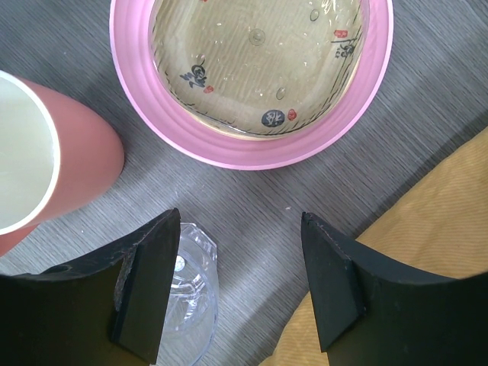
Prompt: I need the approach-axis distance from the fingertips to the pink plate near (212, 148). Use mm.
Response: 77 millimeters.

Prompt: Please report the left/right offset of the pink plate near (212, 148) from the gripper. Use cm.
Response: Left 2.1 centimeters.

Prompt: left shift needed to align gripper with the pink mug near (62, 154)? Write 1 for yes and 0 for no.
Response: 1

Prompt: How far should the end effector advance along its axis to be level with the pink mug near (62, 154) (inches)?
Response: 0.8 inches.

